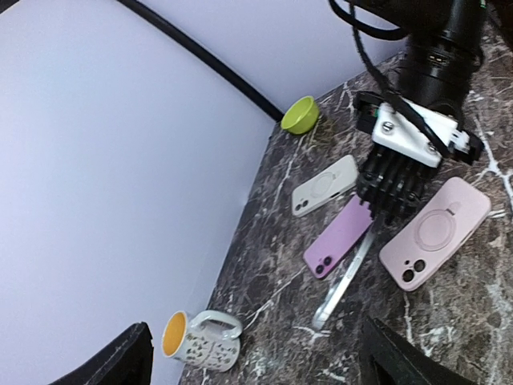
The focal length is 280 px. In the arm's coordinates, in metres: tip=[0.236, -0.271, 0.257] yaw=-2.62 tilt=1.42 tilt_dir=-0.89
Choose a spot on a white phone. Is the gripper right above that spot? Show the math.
White phone: at (332, 182)
Where the gripper would land: (435, 378)
Offset right in the image ≈ -0.036 m
Offset up in the image ≈ 0.367 m
Image right, in the arm's axes = (cos(yaw), sin(yaw)) = (cos(-2.62), sin(-2.62)) = (-0.867, -0.498)
Image up, in the arm's axes = (-sin(yaw), cos(yaw)) = (0.498, -0.867)
Move = offset right * image right + offset up * image up = -0.036 * (-0.867, -0.498) + 0.367 * (0.498, -0.867) = (0.214, -0.300) m
New position = tip + move = (0.236, -0.271) + (0.214, -0.300) = (0.450, -0.571) m
Distance to move = sqrt(0.214^2 + (-0.300)^2) = 0.369 m
Lined up (within 0.02 m)? 0.369 >= 0.02, so no
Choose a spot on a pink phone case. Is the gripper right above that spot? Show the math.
Pink phone case: at (412, 257)
Where the gripper would land: (435, 378)
Offset right in the image ≈ 0.028 m (measured parallel to the ground, though from here the point appears left of the landing spot)
Offset up in the image ≈ 0.143 m
Image right, in the arm's axes = (cos(yaw), sin(yaw)) = (cos(-2.62), sin(-2.62)) = (-0.867, -0.498)
Image up, in the arm's axes = (-sin(yaw), cos(yaw)) = (0.498, -0.867)
Move = offset right * image right + offset up * image up = 0.028 * (-0.867, -0.498) + 0.143 * (0.498, -0.867) = (0.047, -0.138) m
New position = tip + move = (0.236, -0.271) + (0.047, -0.138) = (0.283, -0.409) m
Distance to move = sqrt(0.047^2 + (-0.138)^2) = 0.146 m
Lined up (within 0.02 m)? 0.146 >= 0.02, so no
